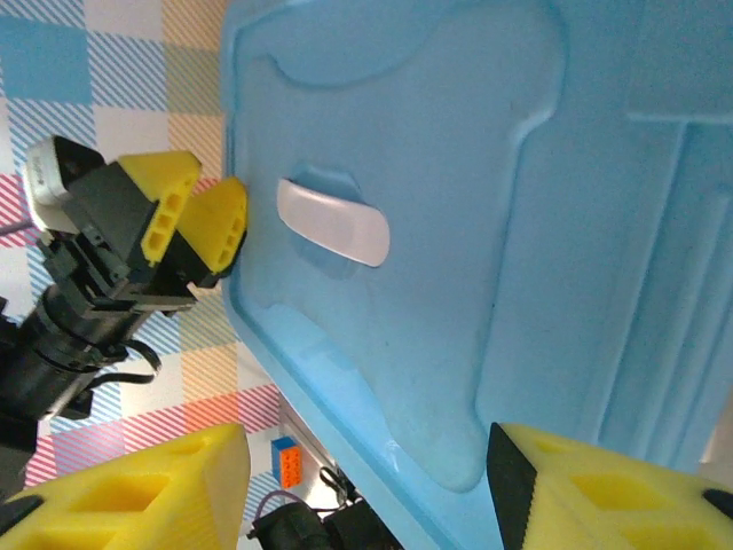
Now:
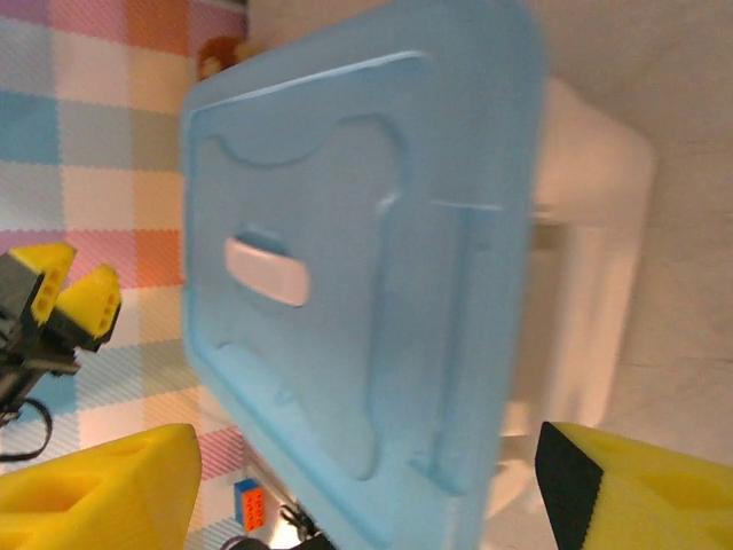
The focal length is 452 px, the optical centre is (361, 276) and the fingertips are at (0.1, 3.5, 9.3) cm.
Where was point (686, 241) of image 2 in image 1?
out of view
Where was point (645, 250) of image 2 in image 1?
out of view
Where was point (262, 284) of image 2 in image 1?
[324, 237]
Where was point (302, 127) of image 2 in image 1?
[388, 31]
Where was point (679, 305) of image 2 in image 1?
out of view
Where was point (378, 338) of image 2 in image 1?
[494, 314]
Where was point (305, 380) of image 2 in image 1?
[377, 358]
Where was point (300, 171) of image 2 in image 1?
[382, 91]
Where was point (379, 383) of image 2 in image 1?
[492, 373]
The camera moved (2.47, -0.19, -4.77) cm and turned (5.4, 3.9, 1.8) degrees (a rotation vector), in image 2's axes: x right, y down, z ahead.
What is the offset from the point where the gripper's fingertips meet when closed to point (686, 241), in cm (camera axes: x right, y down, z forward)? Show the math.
Match in image 1: out of view, so can't triangulate
Depth ≈ 24.5 cm
Right of the camera ≈ 17.9 cm
Down from the camera ≈ -1.9 cm
From the fingertips = (right, down, depth) − fingertips = (17.9, -1.9, 24.5) − (0.1, 3.5, 9.3) = (17.8, -5.4, 15.2) cm
Is that point where the fingertips would close? no
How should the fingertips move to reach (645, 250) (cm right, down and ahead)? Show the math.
Match in image 1: out of view, so can't triangulate
Depth ≈ 26.2 cm
Right of the camera ≈ 16.7 cm
Down from the camera ≈ -1.5 cm
From the fingertips = (right, down, depth) − fingertips = (16.7, -1.5, 26.2) − (0.1, 3.5, 9.3) = (16.6, -5.0, 16.9) cm
Is that point where the fingertips would close? no
